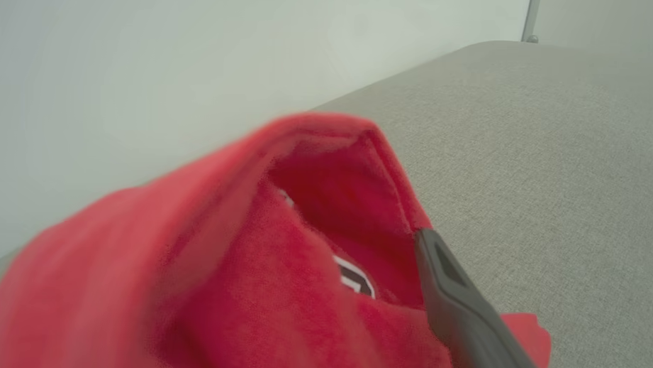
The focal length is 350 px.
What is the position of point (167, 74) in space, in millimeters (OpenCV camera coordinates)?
(-177, -122, 423)

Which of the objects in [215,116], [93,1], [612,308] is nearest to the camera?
[612,308]

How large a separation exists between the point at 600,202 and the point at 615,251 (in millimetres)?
57

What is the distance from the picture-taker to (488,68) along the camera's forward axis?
1.765 ft

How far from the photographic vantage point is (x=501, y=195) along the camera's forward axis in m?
0.289

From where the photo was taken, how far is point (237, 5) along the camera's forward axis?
0.442m

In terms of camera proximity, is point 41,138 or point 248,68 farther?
point 248,68

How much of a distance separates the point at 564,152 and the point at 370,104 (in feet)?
0.741

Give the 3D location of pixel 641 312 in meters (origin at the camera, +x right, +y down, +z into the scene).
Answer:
(0.206, 0.082, 0.194)

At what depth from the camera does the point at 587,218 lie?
258 millimetres

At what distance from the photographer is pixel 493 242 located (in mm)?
248

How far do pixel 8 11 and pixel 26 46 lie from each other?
0.030 meters

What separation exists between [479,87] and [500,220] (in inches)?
10.83

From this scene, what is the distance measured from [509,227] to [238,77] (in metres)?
0.374

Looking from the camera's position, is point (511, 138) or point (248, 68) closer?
point (511, 138)

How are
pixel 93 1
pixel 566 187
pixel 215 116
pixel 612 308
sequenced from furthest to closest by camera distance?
pixel 215 116
pixel 93 1
pixel 566 187
pixel 612 308

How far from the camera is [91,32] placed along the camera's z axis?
36.7 cm

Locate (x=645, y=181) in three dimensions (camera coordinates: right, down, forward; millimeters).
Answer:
(289, -5, 284)

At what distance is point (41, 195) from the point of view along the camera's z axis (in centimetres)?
39.0

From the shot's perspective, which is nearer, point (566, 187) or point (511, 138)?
point (566, 187)

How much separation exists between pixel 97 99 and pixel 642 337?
20.23 inches

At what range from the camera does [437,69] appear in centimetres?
54.5

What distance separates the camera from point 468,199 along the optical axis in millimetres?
287
